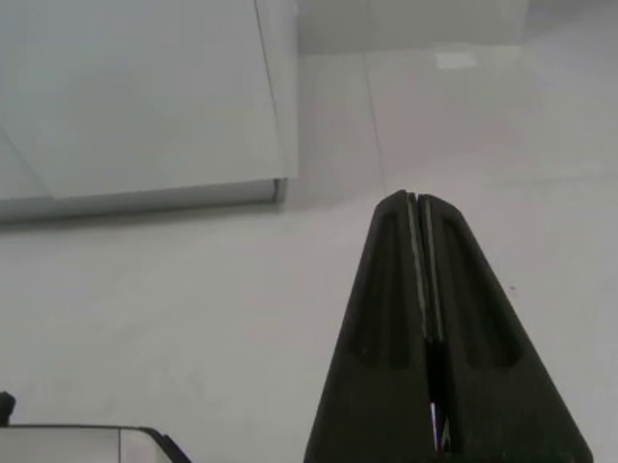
Distance from camera to pixel (x=24, y=200): does it exceed 2000 millimeters? Return JSON.
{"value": false}
How far back from the lens is pixel (x=448, y=96)? I need it in millimetres. Return JSON.
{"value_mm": 1098}
Not the pixel distance, the real one: how far is pixel (x=155, y=279) from pixel (x=33, y=166)? I need it in millimetres. Return JSON.
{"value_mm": 247}
Camera distance of pixel (x=360, y=174)? I need it in millimetres. Return JSON.
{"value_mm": 976}
Between pixel (x=459, y=77) and pixel (x=155, y=279), which is further from where the shot was taken? Return JSON.
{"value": "pixel (x=459, y=77)"}
Distance between pixel (x=360, y=174) and pixel (x=24, y=200) please
I need it in millimetres. Return JSON.
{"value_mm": 586}
